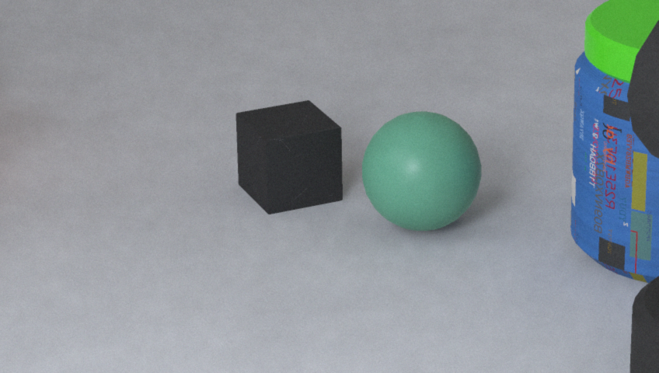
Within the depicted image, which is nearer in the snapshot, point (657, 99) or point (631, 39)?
point (657, 99)

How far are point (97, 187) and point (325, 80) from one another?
159 millimetres

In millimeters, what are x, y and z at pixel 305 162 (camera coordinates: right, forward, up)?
(-10, 964, 10)

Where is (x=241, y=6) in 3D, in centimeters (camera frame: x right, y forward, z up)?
(-4.7, 121.1, 9.5)

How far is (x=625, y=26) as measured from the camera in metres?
0.889

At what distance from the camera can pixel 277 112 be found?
38.61 inches

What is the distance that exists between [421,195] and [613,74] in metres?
0.097

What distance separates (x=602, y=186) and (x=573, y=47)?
0.859ft

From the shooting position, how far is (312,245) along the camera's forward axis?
939 millimetres

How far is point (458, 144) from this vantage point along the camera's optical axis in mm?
928

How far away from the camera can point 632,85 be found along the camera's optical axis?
0.787 meters

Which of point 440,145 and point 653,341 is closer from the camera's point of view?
point 653,341

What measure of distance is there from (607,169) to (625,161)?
1.0cm

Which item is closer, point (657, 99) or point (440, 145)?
point (657, 99)

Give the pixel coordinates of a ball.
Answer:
(421,171)

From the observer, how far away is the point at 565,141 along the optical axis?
1.035 m

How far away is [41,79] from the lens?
3.667 feet

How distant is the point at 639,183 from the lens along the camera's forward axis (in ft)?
2.887
